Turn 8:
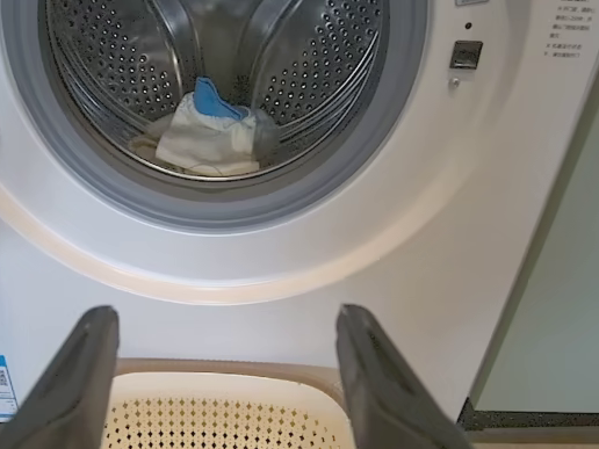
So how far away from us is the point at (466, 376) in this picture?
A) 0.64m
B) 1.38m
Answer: A)
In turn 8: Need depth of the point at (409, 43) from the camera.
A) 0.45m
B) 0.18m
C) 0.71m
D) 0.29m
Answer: A)
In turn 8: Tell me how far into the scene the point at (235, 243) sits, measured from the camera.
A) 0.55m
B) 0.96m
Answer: A)
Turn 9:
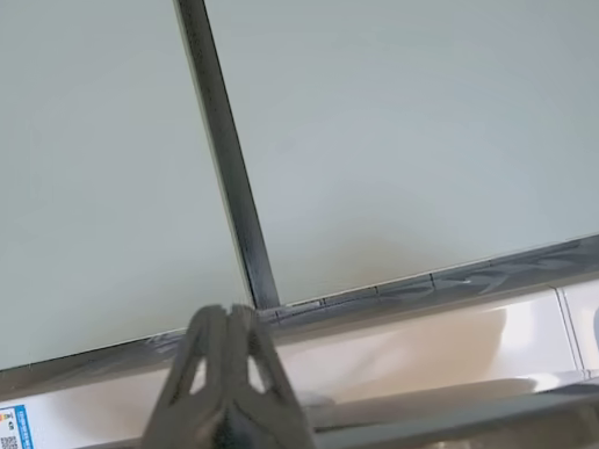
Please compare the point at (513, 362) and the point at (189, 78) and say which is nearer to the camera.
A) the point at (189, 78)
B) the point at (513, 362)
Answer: B)
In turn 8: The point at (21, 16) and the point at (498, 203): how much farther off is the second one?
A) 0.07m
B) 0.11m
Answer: B)
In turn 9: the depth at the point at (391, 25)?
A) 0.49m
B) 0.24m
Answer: A)
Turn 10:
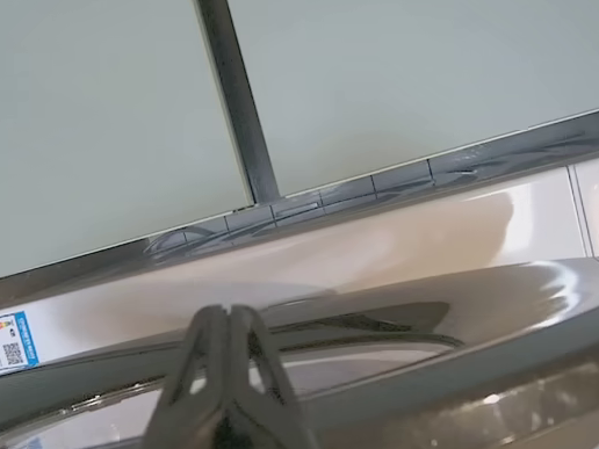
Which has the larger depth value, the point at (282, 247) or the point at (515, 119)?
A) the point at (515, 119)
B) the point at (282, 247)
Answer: B)
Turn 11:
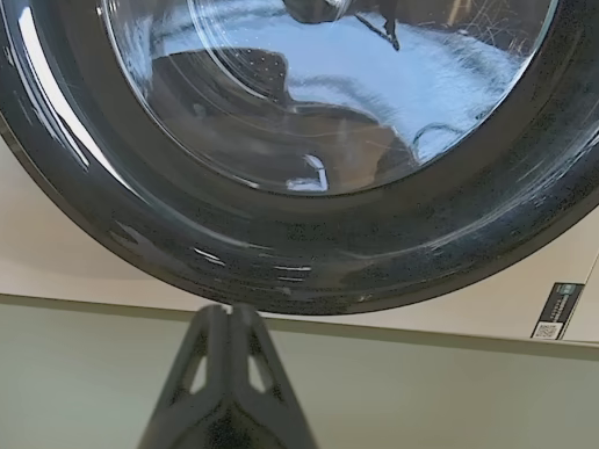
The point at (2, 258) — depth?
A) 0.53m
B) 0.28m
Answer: A)
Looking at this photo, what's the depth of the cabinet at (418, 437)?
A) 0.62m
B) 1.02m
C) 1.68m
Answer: A)
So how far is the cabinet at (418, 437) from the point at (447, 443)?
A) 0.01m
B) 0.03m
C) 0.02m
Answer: B)
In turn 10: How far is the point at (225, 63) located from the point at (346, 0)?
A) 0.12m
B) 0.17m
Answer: A)
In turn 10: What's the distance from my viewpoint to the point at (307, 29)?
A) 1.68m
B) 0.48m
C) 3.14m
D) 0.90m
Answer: B)
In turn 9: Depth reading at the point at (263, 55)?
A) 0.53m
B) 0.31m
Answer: A)
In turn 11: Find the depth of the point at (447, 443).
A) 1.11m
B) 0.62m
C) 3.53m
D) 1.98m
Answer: B)
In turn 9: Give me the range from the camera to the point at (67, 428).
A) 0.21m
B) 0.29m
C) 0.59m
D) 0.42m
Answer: C)
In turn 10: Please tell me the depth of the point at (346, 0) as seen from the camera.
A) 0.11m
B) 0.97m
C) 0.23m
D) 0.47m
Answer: D)
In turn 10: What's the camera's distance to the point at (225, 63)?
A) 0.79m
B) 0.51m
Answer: B)
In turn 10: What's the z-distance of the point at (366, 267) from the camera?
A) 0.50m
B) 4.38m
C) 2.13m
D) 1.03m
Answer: A)
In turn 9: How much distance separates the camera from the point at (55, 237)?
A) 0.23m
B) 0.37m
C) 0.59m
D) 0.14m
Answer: C)
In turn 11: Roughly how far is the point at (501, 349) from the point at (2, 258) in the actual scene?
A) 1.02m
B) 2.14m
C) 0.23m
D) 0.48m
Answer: D)
